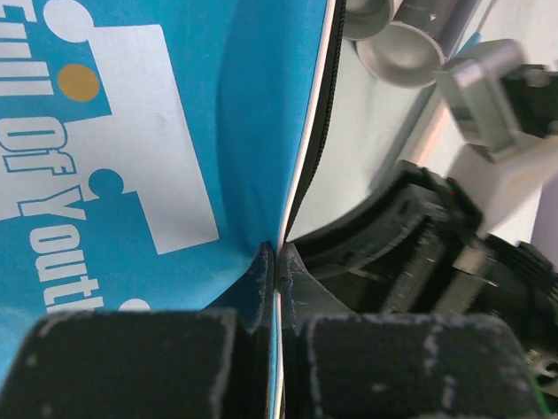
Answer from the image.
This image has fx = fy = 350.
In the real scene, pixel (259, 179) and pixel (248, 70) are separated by 0.047 meters, point to point.
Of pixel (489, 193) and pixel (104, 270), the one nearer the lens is pixel (489, 193).
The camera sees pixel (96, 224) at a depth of 0.155 meters.
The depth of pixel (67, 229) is 0.151 meters.
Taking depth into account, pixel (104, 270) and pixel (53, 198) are 0.038 meters apart.
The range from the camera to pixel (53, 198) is 0.148 meters.
